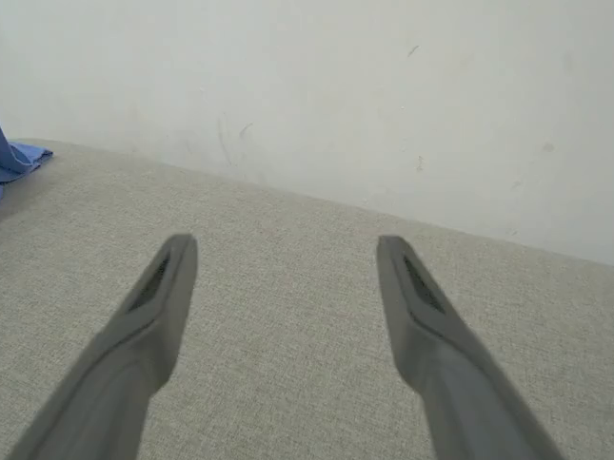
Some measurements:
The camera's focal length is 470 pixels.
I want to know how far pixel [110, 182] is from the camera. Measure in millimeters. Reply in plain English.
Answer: The picture puts pixel [110, 182] at a depth of 461mm.
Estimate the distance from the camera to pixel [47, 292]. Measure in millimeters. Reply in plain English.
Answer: Along the camera's viewing axis, pixel [47, 292] is 313mm out.
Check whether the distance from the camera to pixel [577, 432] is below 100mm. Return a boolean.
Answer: false
